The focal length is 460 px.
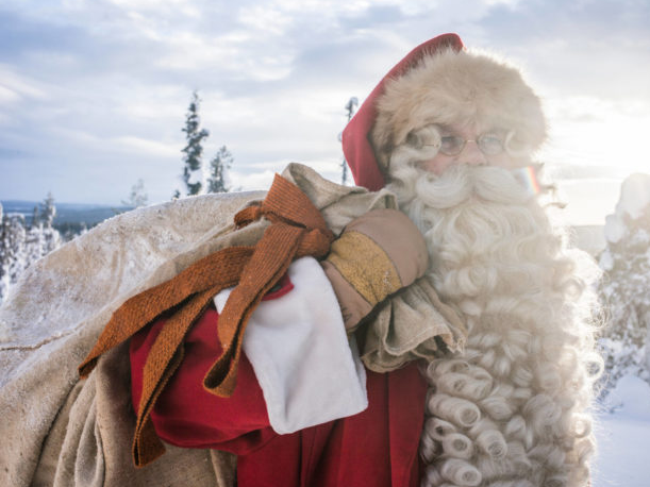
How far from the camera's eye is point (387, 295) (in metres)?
1.48

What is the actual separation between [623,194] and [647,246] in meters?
2.58

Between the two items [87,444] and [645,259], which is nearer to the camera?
[87,444]

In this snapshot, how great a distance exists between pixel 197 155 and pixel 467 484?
21.0 metres

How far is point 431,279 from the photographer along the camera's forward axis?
1.70m

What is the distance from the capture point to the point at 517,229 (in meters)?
1.79

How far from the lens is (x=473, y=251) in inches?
66.7

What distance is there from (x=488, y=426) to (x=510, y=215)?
793mm

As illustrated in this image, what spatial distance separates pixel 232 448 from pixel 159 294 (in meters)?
0.56

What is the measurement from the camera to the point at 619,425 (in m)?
15.1

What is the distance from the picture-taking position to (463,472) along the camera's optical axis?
150 centimetres

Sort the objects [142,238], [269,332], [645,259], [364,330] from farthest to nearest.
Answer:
[645,259] → [142,238] → [364,330] → [269,332]

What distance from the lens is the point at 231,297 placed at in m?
1.39

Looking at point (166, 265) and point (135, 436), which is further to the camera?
point (166, 265)

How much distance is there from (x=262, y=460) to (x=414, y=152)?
137cm

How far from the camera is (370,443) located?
161 cm

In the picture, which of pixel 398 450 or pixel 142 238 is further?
pixel 142 238

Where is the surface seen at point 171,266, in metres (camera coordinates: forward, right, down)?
(1.79, -0.60, 0.09)

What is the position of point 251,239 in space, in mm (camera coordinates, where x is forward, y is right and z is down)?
(1848, -295, -15)

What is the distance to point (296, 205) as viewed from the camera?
1.73 metres

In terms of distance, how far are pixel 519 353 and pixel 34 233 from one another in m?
61.4

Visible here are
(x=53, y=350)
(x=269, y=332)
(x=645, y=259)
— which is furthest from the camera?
(x=645, y=259)

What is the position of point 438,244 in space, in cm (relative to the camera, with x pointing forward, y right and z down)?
(173, 43, 0)
